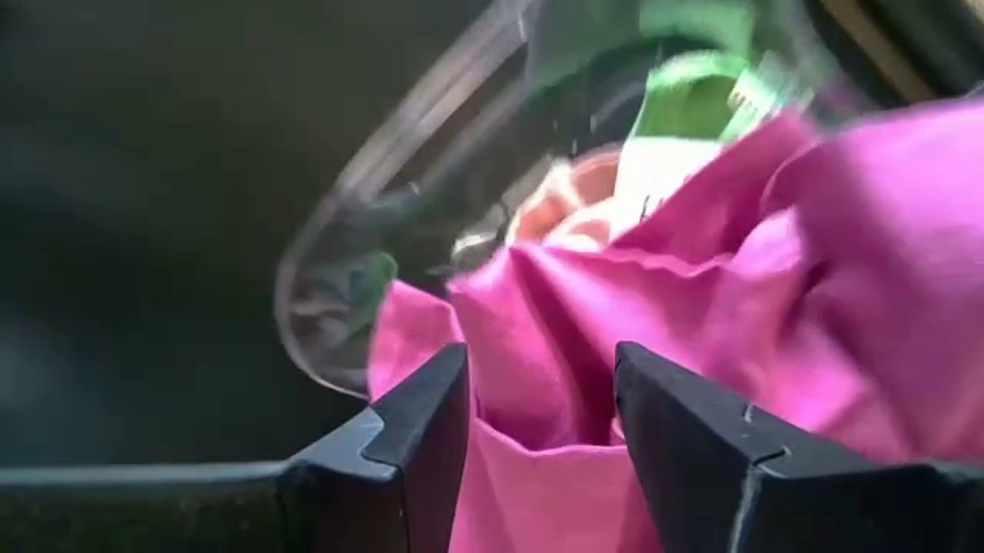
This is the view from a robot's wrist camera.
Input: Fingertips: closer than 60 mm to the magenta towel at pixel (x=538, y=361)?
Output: Yep
